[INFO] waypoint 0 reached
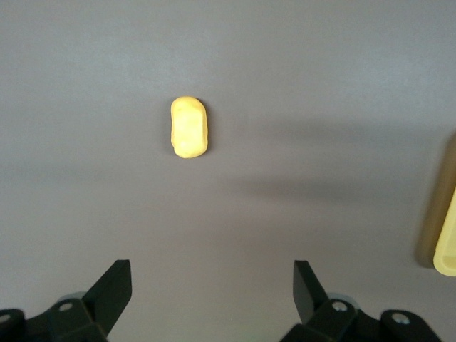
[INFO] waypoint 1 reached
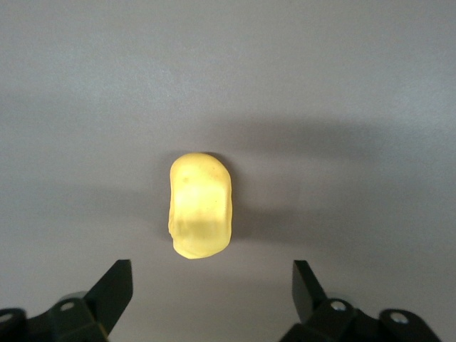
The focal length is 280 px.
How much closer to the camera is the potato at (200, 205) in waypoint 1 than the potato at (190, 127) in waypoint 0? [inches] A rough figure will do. 7 in
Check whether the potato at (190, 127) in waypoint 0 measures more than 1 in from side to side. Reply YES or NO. YES
